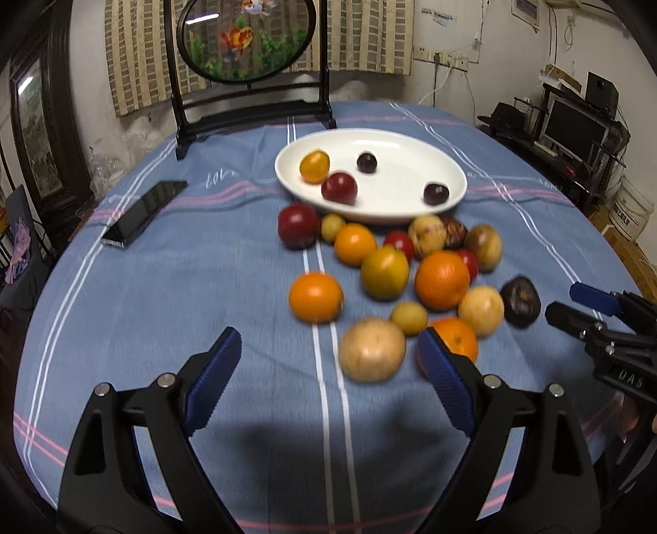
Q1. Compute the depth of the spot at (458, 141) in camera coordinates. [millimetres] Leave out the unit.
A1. 447

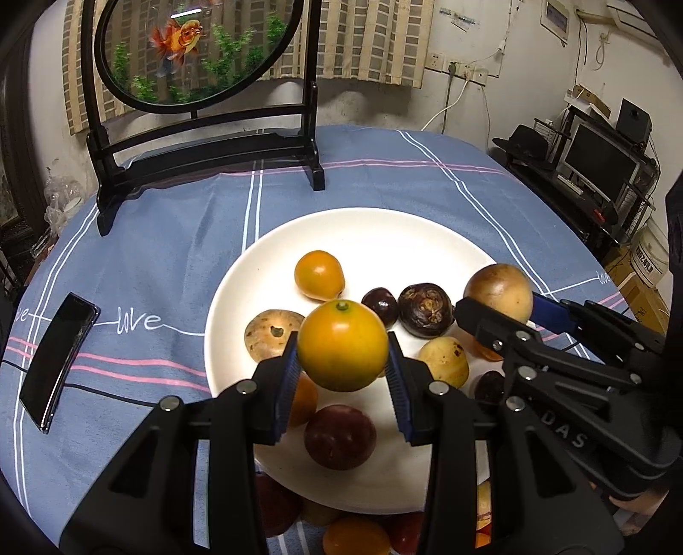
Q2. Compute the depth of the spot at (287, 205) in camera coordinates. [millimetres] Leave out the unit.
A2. 321

